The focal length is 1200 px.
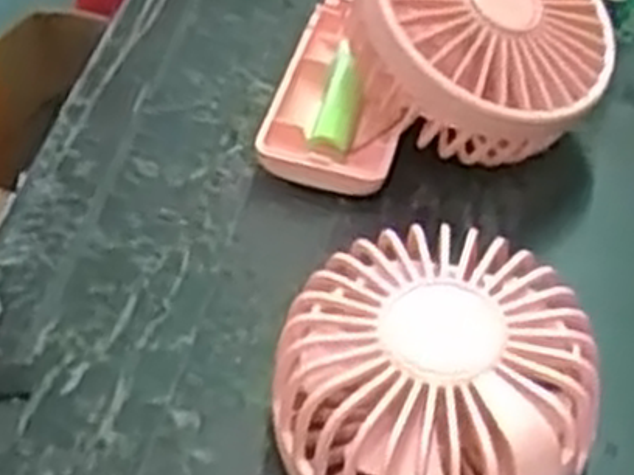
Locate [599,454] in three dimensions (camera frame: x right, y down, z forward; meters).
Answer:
(0.082, 0.063, 0.347)

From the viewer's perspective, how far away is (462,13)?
1.274ft

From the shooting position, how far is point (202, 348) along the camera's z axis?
0.37 metres

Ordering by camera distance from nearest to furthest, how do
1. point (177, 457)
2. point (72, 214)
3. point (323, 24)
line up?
point (177, 457) → point (72, 214) → point (323, 24)

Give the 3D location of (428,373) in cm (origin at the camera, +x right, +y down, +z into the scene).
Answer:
(2.8, 3.5, 30.8)

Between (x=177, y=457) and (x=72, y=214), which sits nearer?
(x=177, y=457)

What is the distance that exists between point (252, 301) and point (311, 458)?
7.2 centimetres

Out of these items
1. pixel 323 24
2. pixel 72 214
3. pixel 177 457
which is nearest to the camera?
pixel 177 457

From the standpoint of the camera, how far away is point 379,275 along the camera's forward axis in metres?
0.33

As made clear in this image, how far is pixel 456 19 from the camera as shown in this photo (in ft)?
1.27

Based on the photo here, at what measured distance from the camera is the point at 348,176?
1.309ft

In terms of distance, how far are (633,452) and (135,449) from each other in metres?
0.14

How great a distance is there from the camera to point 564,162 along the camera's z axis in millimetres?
415

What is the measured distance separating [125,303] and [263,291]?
43 mm

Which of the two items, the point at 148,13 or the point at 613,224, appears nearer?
the point at 613,224

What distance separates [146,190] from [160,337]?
0.06 metres

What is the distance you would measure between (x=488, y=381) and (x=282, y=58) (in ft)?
0.62

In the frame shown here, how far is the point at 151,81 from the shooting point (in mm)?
444

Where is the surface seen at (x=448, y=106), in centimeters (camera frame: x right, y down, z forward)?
(4.2, -4.2, 38.5)

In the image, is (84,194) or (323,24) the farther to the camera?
(323,24)

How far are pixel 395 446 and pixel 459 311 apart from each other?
40 millimetres

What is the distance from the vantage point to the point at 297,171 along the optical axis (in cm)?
40.3

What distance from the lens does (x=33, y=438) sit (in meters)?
0.35
